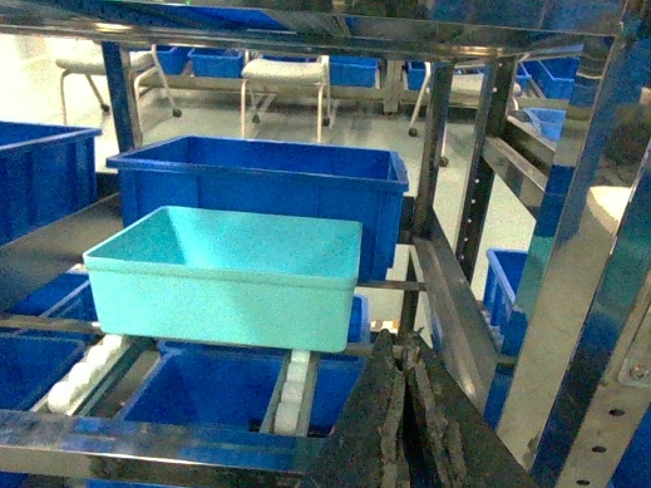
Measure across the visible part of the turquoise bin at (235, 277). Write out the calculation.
Real span: about 31.7 cm
Edge pixels: (87, 265), (353, 288)
Span in pixels = sqrt((353 - 87)^2 + (288 - 265)^2) = 267 px
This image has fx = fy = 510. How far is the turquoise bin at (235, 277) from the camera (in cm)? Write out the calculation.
Distance from the camera = focal length * real span / span in pixels = 510 * 31.7 / 267 = 60.6 cm
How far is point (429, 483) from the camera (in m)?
0.080
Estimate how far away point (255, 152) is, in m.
1.147
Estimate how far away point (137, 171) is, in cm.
81.2
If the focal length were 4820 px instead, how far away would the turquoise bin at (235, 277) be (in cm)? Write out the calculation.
Distance from the camera = focal length * real span / span in pixels = 4820 * 31.7 / 267 = 572.3 cm
